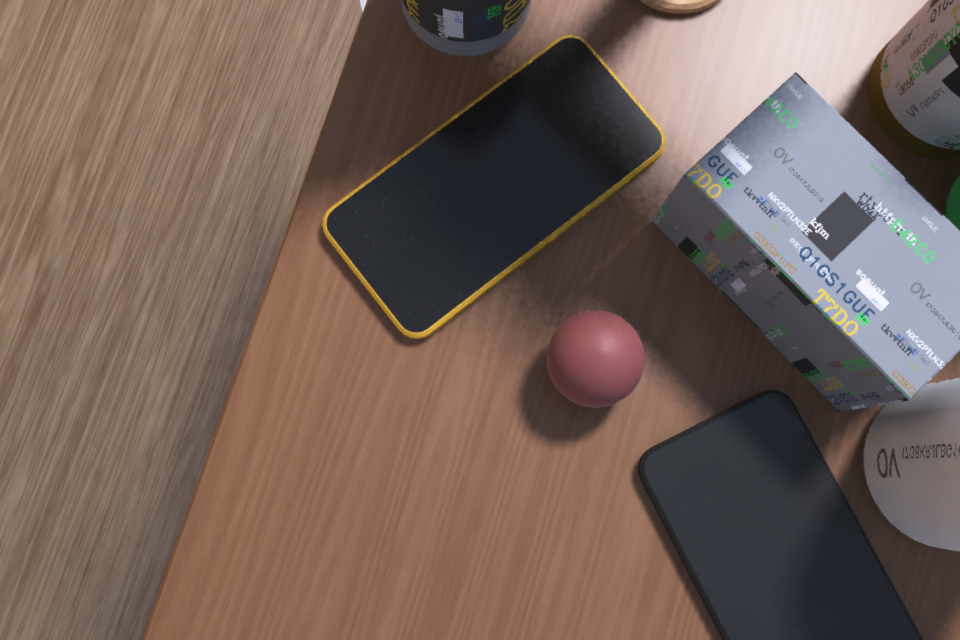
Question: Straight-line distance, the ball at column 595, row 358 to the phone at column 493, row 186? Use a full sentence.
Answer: The vector from the ball at column 595, row 358 to the phone at column 493, row 186 has a length of 10.1cm.

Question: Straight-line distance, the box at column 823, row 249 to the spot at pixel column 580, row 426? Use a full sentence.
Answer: The vector from the box at column 823, row 249 to the spot at pixel column 580, row 426 has a length of 13.1cm.

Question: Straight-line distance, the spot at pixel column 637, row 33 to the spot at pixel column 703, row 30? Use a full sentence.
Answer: The vector from the spot at pixel column 637, row 33 to the spot at pixel column 703, row 30 has a length of 3.3cm.

